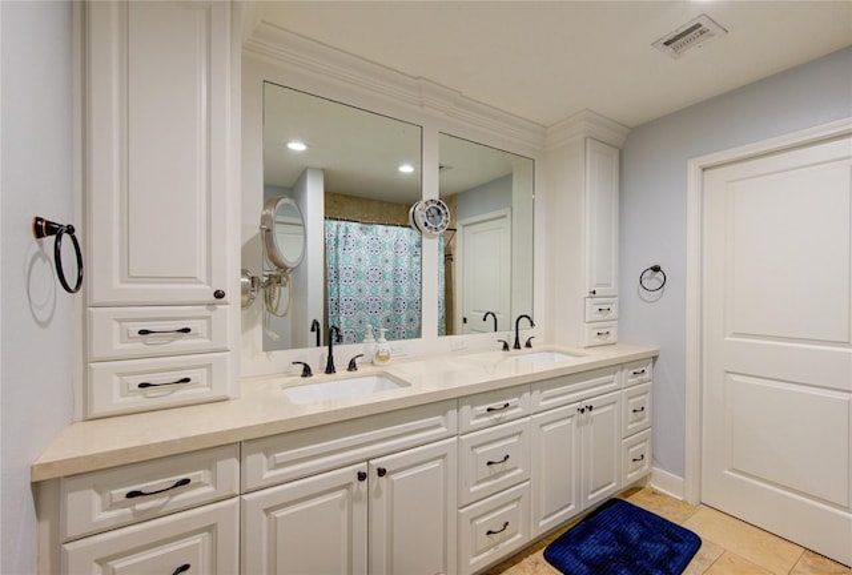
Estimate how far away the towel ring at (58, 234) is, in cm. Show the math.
Edges: (35, 216), (78, 292)
Real span ≈ 20.7 cm
Apparent span = √((78 - 35)² + (292 - 216)²) = 87 px
Focal length ≈ 370 px
Depth = focal length × real span / apparent span = 370 × 20.7 / 87 = 88.0 cm
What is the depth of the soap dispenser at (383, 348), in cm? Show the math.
Edges: (382, 327), (382, 364)
Real span ≈ 19.1 cm
Apparent span = 364 - 327 = 37 px
Depth = focal length × real span / apparent span = 370 × 19.1 / 37 = 191.0 cm
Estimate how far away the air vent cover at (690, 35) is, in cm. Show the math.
Edges: (659, 49), (716, 22)
Real span ≈ 29.5 cm
Apparent span = √((716 - 659)² + (49 - 22)²) = 63 px
Depth = focal length × real span / apparent span = 370 × 29.5 / 63 = 173.3 cm
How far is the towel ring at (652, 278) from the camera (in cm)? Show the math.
Edges: (638, 278), (667, 278)
Real span ≈ 19.5 cm
Apparent span = 667 - 638 = 29 px
Depth = focal length × real span / apparent span = 370 × 19.5 / 29 = 248.8 cm
